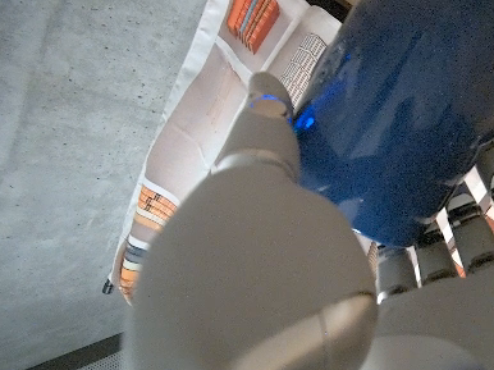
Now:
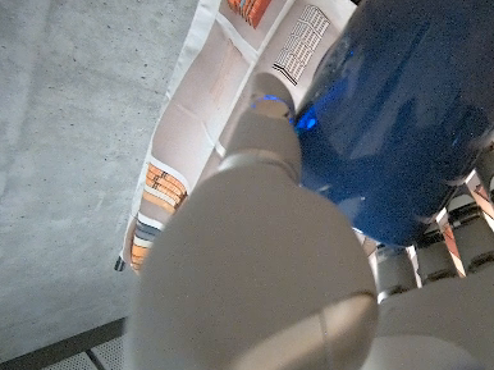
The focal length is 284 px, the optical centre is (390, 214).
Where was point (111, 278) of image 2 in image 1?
[100, 297]
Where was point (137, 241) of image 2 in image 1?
[126, 264]
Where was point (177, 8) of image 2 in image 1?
[177, 29]
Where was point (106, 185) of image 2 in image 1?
[98, 203]
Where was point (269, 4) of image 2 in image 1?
[269, 31]
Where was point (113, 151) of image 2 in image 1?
[106, 170]
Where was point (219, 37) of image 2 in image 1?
[218, 61]
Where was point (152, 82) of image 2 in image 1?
[149, 101]
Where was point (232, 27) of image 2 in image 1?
[231, 51]
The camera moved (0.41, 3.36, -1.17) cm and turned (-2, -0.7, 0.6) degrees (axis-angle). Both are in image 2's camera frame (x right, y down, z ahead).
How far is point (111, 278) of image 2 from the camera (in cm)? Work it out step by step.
In image 1: (100, 297)
Lens distortion: small, but non-square pixels can throw off triangulation
Depth: about 113.6 cm
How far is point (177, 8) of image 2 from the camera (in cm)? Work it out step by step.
In image 1: (177, 29)
Lens distortion: small, but non-square pixels can throw off triangulation
Depth: about 77.2 cm
